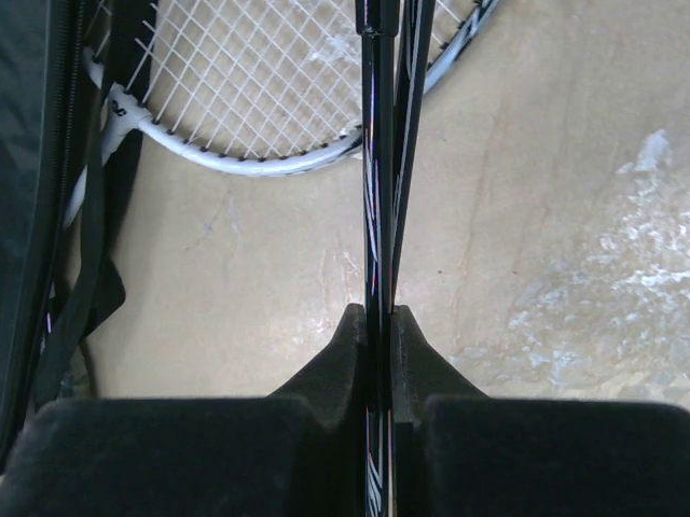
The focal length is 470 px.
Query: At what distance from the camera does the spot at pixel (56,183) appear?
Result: 9.6 inches
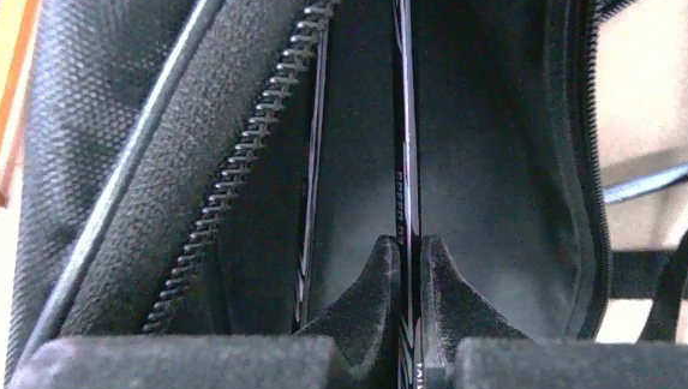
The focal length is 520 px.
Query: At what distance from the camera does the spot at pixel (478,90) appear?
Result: 7.5 inches
